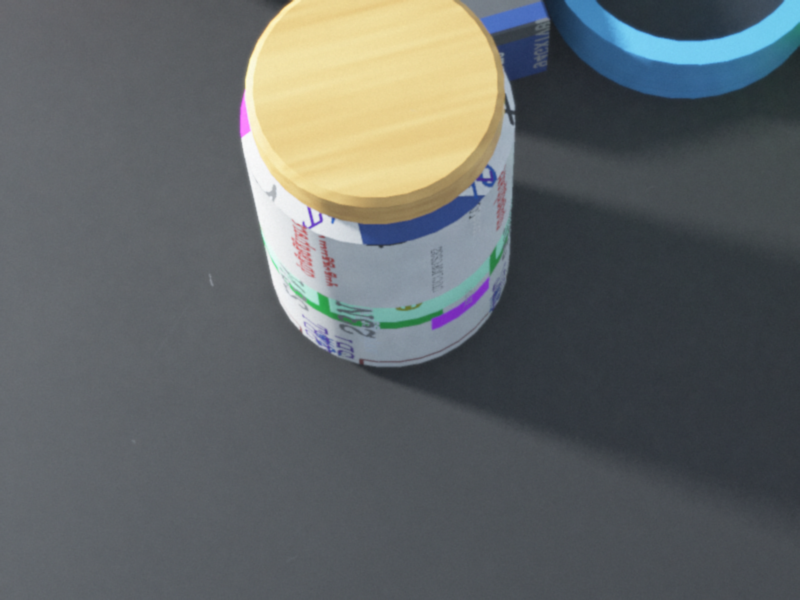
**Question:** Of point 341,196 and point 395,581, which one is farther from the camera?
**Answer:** Point 395,581

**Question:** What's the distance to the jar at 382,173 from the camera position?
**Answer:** 57.7 cm

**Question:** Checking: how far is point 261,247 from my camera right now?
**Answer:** 70.5 cm

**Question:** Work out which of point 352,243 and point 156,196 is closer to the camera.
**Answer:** Point 352,243

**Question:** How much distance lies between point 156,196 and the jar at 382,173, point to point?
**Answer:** 15.4 cm

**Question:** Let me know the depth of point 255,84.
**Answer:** 58.8 cm

